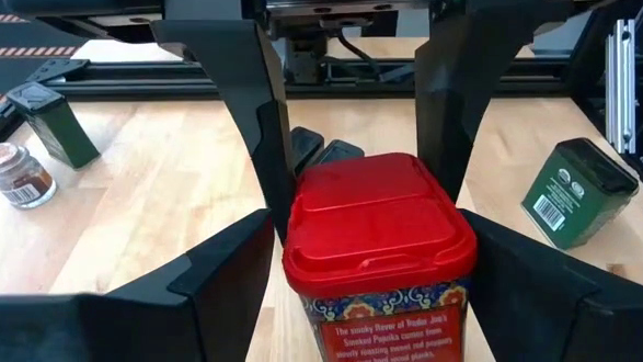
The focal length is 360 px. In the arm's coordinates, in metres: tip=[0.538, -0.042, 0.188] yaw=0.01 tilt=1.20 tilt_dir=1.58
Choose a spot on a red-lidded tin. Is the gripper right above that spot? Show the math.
Red-lidded tin: at (381, 245)
Going straight down, the gripper lands at: (360, 230)
Offset right in the image ≈ 0.002 m
Offset up in the image ≈ -0.020 m
Image right, in the arm's axes = (cos(yaw), sin(yaw)) = (cos(0.01), sin(0.01)) = (1.000, 0.010)
Image up, in the arm's axes = (-sin(yaw), cos(yaw)) = (-0.010, 1.000)
Move = offset right × image right + offset up × image up = 0.002 × (1.000, 0.010) + (-0.020) × (-0.010, 1.000) = (0.002, -0.020) m
Goal = tip + move = (0.538, -0.042) + (0.002, -0.020) = (0.540, -0.062) m
Length of the move = √(0.002² + (-0.020)²) = 0.02010 m
Lined up (within 0.02 m)? 0.02010 ≥ 0.02, so no
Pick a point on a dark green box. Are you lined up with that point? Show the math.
Dark green box: at (583, 190)
Going straight down, the gripper lands at: (360, 230)
Offset right in the image ≈ 0.191 m
Offset up in the image ≈ 0.127 m
Image right, in the arm's axes = (cos(yaw), sin(yaw)) = (cos(0.01), sin(0.01)) = (1.000, 0.010)
Image up, in the arm's axes = (-sin(yaw), cos(yaw)) = (-0.010, 1.000)
Move = offset right × image right + offset up × image up = 0.191 × (1.000, 0.010) + 0.127 × (-0.010, 1.000) = (0.190, 0.129) m
Goal = tip + move = (0.538, -0.042) + (0.190, 0.129) = (0.728, 0.087) m
Length of the move = √(0.190² + 0.129²) = 0.230 m
Lined up (within 0.02 m)? 0.230 ≥ 0.02, so no
